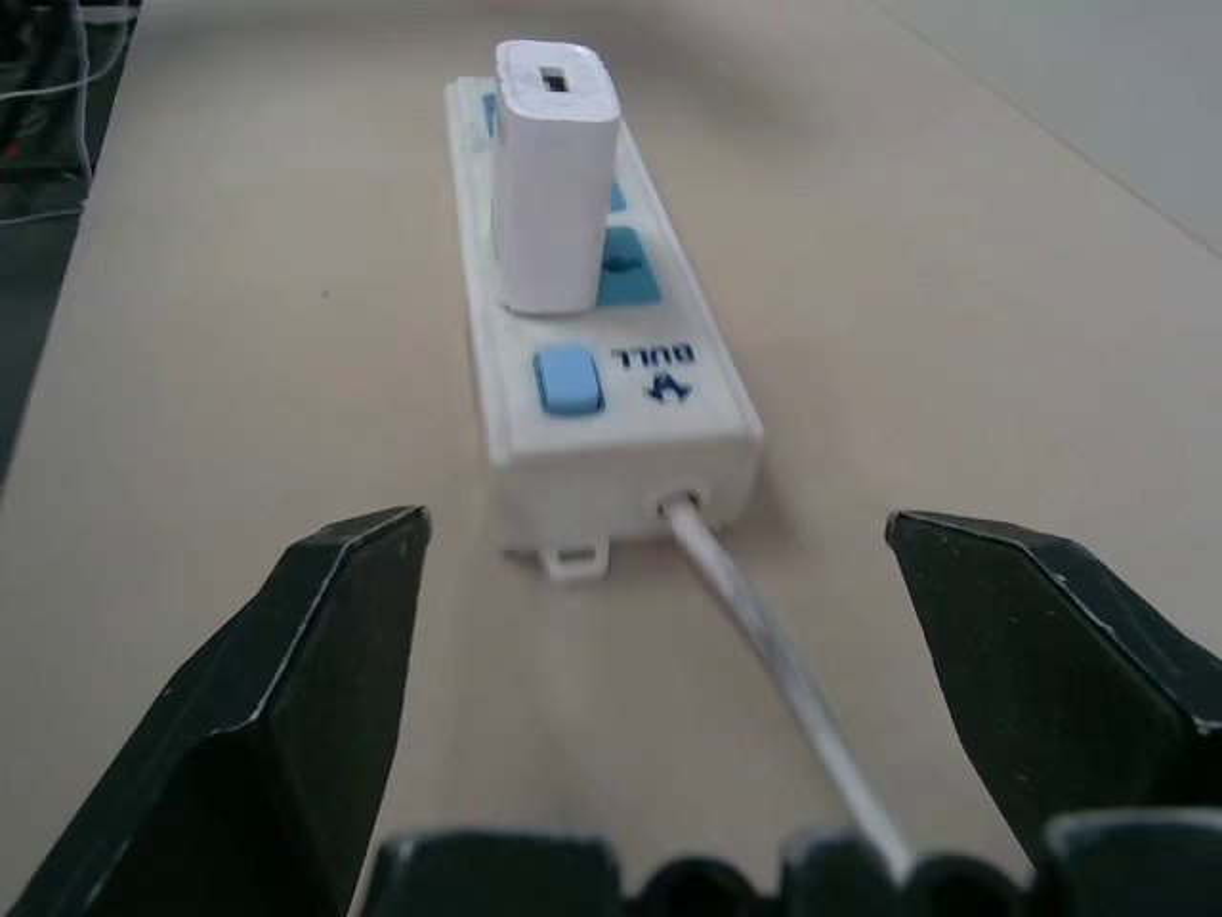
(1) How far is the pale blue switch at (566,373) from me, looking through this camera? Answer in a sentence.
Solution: From the lens, the pale blue switch at (566,373) is about 6.5 inches away.
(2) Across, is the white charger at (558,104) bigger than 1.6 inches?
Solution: no
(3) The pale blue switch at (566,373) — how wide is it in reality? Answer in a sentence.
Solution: The pale blue switch at (566,373) has a width of 0.5 inches.
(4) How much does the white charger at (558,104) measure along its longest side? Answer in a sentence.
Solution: Judging from the image, the white charger at (558,104) is about 2.4 inches long.
